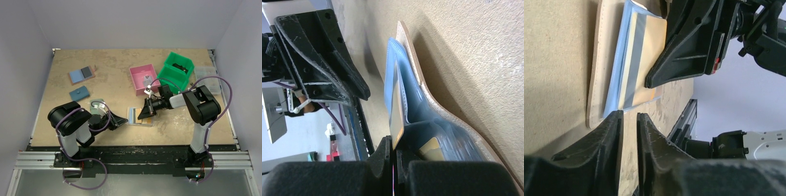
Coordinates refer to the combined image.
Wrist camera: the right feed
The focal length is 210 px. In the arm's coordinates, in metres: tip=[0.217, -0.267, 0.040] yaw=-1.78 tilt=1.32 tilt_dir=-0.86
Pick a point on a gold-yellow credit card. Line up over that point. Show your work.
Gold-yellow credit card: pixel (650, 56)
Where the gripper would land: (592, 113)
Error right in the picture ≈ 0.053 m
Error up in the picture ≈ 0.050 m
Picture right, in the arm's axes = (cos(yaw), sin(yaw)) = (cos(-1.78), sin(-1.78)) = (-0.208, -0.978)
Picture up, in the arm's axes = (-sin(yaw), cos(yaw)) = (0.978, -0.208)
Move = error right * picture right + error up * picture up = 0.053 * (-0.208, -0.978) + 0.050 * (0.978, -0.208) = (0.038, -0.062) m
Goal = tip + move = (0.217, -0.267) + (0.038, -0.062) = (0.255, -0.329) m
Distance to move = sqrt(0.038^2 + (-0.062)^2) = 0.073 m
Lined up already (within 0.02 m)? 0.073 >= 0.02, so no
